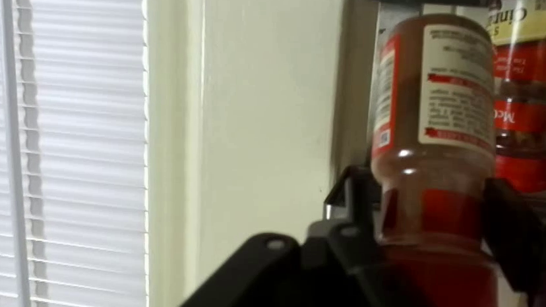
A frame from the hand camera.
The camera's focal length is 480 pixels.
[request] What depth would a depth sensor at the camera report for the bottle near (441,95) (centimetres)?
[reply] 15.4 centimetres
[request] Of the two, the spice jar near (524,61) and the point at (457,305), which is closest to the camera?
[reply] the point at (457,305)
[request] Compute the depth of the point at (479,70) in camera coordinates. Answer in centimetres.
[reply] 16.0 centimetres
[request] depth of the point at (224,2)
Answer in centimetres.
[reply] 28.6 centimetres
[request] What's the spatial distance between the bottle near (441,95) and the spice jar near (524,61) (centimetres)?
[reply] 9.7 centimetres
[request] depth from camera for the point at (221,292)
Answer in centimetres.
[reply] 10.2 centimetres
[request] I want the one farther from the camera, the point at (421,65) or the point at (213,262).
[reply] the point at (213,262)
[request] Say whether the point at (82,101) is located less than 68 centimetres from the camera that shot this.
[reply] yes
